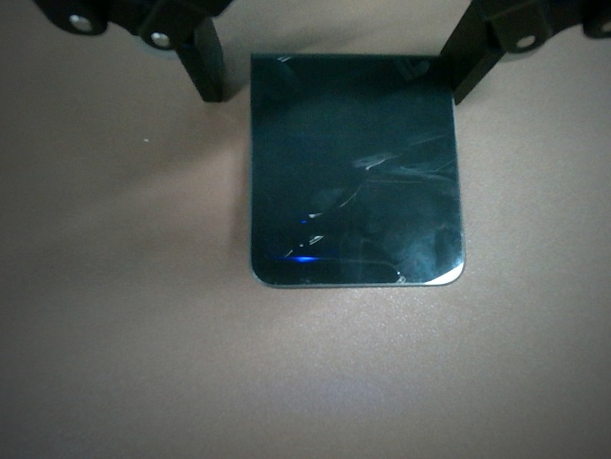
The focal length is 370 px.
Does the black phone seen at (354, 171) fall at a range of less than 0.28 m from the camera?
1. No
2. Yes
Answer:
2
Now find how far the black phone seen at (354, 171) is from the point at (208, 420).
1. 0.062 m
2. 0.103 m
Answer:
2
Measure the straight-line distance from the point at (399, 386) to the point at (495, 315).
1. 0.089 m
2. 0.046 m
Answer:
2
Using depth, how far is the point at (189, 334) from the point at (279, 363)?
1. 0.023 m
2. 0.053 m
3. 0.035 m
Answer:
3
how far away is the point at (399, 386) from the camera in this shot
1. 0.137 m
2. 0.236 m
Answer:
1
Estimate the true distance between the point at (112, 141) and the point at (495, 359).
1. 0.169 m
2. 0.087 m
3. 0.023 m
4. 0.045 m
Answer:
1
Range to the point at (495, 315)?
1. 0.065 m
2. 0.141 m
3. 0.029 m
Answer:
2
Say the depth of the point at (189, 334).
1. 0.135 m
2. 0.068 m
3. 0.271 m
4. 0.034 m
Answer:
1
